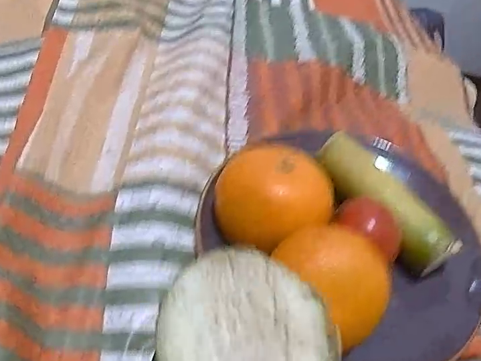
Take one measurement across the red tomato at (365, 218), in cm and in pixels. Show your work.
Real size ≈ 4.1 cm
Opposite edges: (343, 202), (400, 244)
Apparent size = √((400 − 343)² + (244 − 202)²) = 71 px
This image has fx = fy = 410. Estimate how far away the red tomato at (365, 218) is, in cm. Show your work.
Distance = focal length × real size / apparent size = 410 × 4.1 / 71 = 23.7 cm
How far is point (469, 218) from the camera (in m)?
0.27
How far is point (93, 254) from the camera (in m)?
0.22
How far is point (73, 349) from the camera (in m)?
0.19
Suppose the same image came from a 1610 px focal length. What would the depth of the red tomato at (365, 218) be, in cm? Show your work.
Distance = focal length × real size / apparent size = 1610 × 4.1 / 71 = 93.0 cm
